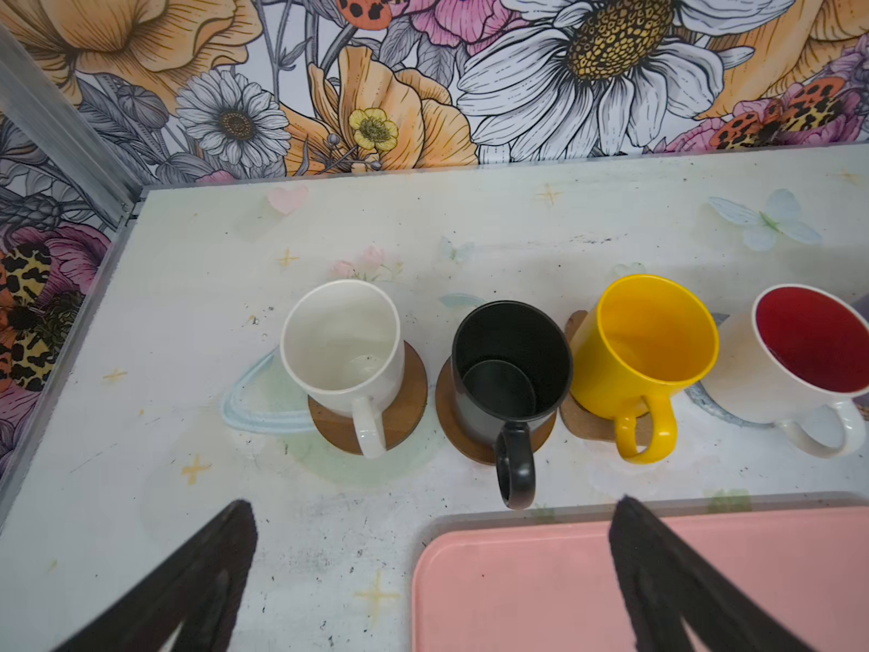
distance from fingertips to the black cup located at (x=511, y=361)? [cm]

Around 24.2cm, I'd say.

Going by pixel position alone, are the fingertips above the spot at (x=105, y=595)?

Yes.

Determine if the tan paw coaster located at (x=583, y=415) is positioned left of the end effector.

No.

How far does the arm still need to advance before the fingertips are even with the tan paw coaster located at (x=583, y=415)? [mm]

188mm.

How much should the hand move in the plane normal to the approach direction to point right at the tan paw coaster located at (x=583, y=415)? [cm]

It's 12.9cm right and 13.1cm down.

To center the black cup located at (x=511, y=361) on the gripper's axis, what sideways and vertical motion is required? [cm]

You'd move 6.7cm right and 9.4cm down.

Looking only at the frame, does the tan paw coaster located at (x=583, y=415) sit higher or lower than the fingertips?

In the frame, the tan paw coaster located at (x=583, y=415) appears higher than the fingertips.

